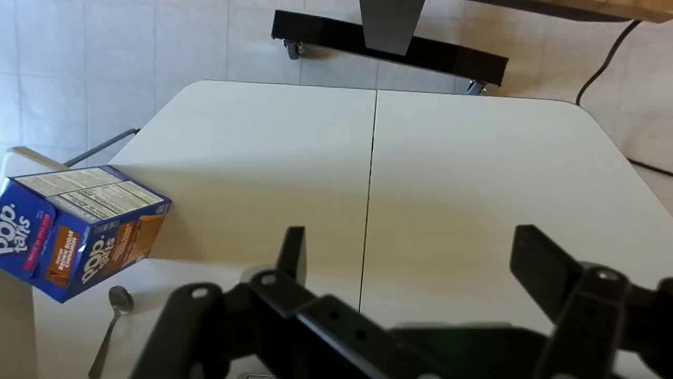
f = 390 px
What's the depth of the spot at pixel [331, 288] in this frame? 0.488 meters or so.
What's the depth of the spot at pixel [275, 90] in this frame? 0.458 meters or so.
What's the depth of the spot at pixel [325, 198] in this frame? 0.471 meters or so.
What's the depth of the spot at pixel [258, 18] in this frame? 1.211 meters or so.
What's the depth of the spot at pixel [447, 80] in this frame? 1.170 meters or so.
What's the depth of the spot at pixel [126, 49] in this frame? 1.266 meters or so.
